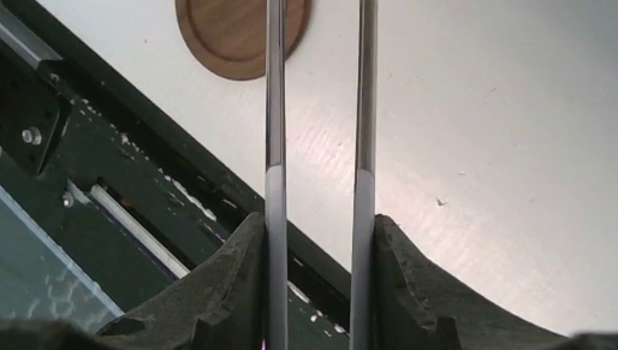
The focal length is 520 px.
how far away is the spot at (444, 211) from the spot at (584, 153)
Options: 347 mm | 160 mm | 753 mm | 74 mm

74 mm

Need the farther of the spot at (584, 153) and the spot at (146, 6) from the camera.
Options: the spot at (584, 153) | the spot at (146, 6)

the spot at (146, 6)

how far away is the spot at (344, 101) from the spot at (146, 6)
Options: 49 mm | 85 mm | 149 mm

149 mm

Measure the spot at (601, 177) to the spot at (171, 23), straight line.
Options: 369 mm | 182 mm | 128 mm | 259 mm

259 mm

how far away is the spot at (171, 23) from the camera in this shot
Options: 155 mm | 107 mm | 225 mm | 326 mm

326 mm

which one is more distant the spot at (344, 101) or the spot at (97, 111)
Options: the spot at (344, 101) | the spot at (97, 111)

the spot at (97, 111)

Camera distance of the spot at (444, 211)?
Options: 109 mm | 273 mm | 172 mm

273 mm

